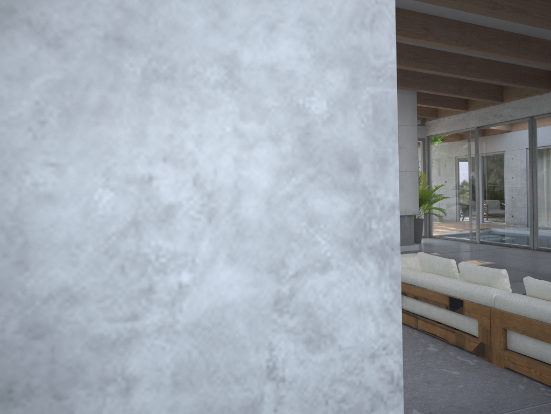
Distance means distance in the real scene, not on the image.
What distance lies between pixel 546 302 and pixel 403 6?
4.80 meters

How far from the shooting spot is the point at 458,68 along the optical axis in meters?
8.44

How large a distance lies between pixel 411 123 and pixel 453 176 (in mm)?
2536

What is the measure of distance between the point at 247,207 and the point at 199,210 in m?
0.06

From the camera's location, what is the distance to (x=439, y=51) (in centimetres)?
830

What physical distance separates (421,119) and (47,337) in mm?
13212

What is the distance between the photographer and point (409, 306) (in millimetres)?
4598

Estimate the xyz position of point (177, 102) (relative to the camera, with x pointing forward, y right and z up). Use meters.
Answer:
(0.56, -0.11, 0.12)

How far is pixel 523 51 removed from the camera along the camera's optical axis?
7.42m

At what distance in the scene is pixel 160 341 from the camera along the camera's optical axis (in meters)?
0.55

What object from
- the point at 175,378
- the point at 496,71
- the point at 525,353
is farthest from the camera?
the point at 496,71

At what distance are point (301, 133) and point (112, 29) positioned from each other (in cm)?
25

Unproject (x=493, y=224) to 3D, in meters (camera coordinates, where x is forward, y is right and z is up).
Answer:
(10.89, 4.98, -0.40)

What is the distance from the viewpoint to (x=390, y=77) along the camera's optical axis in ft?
2.13

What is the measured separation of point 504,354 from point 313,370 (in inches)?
134

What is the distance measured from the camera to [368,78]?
2.09ft

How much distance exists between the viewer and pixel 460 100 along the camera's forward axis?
1123cm

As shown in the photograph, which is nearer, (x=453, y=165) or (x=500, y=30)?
(x=500, y=30)

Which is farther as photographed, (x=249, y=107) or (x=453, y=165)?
(x=453, y=165)

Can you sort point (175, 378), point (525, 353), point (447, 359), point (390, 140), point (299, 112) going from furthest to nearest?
point (447, 359) → point (525, 353) → point (390, 140) → point (299, 112) → point (175, 378)

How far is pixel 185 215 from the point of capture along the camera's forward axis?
561 mm

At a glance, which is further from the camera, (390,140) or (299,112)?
(390,140)

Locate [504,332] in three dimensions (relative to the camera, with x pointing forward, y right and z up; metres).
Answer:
(3.48, 1.67, -0.91)
